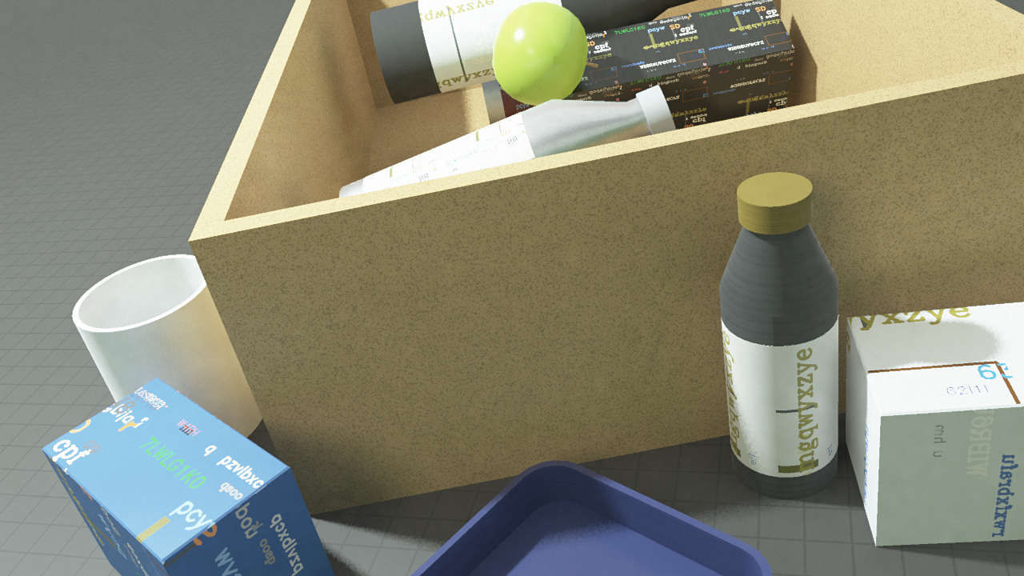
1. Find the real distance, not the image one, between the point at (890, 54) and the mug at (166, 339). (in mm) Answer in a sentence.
The point at (890, 54) and the mug at (166, 339) are 461 mm apart.
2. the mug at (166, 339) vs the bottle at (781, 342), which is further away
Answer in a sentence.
Of the two, the mug at (166, 339) and the bottle at (781, 342), the farther is the mug.
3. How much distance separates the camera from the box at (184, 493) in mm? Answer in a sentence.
The box at (184, 493) appears at a camera distance of 404 mm.
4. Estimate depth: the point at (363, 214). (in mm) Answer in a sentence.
The camera is separated from the point at (363, 214) by 409 mm.
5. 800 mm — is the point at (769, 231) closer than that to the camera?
Yes.
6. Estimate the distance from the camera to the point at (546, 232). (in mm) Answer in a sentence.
The distance between the lens and the point at (546, 232) is 420 mm.
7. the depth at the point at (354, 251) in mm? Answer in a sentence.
The camera's distance to the point at (354, 251) comes out to 418 mm.
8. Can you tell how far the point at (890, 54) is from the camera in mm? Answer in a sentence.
Seen from the camera, the point at (890, 54) lies at a depth of 581 mm.
